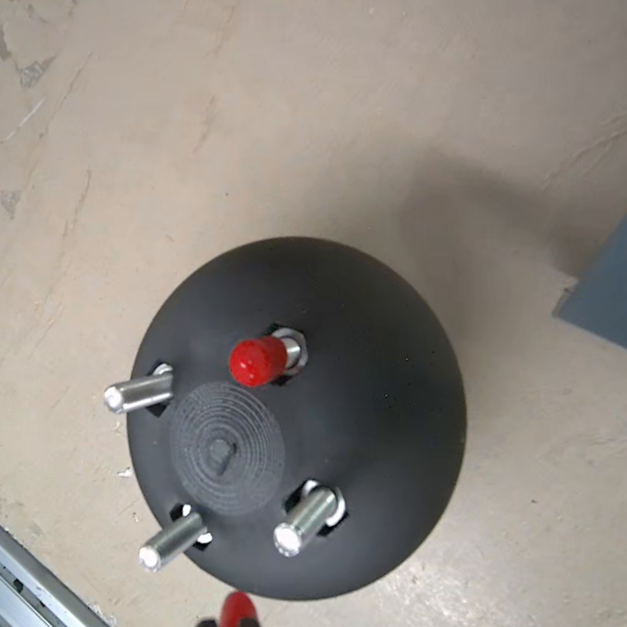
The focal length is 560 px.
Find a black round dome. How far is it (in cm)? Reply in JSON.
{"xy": [360, 425], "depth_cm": 14.7}
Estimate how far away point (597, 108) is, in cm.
21.3
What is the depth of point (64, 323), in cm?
32.6
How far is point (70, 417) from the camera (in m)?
0.329
